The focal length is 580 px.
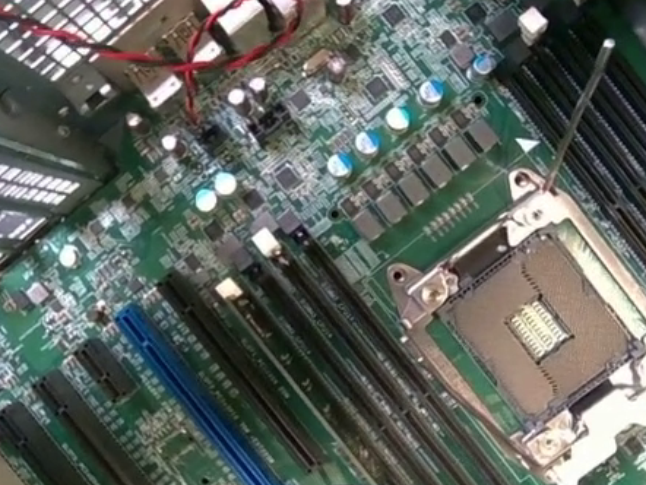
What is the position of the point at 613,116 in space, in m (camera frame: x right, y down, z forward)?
(0.103, -0.044, 0.208)

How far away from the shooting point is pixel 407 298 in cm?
21.3

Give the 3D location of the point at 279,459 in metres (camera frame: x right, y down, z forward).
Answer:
(-0.017, 0.083, 0.215)

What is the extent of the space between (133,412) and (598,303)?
180mm

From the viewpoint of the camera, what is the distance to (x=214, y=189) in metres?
0.21

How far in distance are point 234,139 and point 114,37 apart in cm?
5.4

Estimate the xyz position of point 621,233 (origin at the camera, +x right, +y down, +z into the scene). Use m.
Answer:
(0.109, -0.003, 0.211)

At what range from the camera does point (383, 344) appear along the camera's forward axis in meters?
0.21

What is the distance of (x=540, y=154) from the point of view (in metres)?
0.21

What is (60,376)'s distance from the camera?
8.45 inches

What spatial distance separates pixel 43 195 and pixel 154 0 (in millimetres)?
72

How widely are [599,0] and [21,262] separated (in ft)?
0.77

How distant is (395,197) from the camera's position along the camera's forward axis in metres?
0.21

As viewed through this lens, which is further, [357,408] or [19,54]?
[357,408]

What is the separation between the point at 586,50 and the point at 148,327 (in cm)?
18.8

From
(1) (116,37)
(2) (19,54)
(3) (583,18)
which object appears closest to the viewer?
(2) (19,54)

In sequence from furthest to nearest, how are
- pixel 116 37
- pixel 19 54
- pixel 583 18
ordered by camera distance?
pixel 583 18 → pixel 116 37 → pixel 19 54

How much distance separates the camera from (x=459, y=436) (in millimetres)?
208

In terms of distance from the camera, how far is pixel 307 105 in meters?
0.22

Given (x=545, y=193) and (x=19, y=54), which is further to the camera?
(x=545, y=193)

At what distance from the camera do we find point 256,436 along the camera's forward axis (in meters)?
0.21

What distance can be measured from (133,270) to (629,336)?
0.19m

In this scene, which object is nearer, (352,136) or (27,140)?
(27,140)
